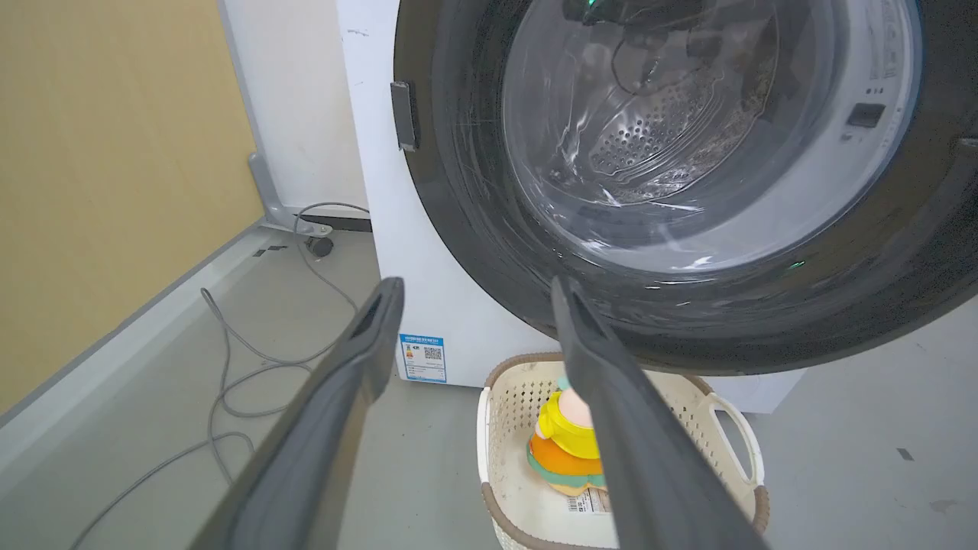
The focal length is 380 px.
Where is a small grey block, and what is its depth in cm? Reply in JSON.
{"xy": [403, 115], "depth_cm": 35.2}
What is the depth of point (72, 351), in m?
0.61
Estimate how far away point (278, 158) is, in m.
1.03
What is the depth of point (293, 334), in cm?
78.4
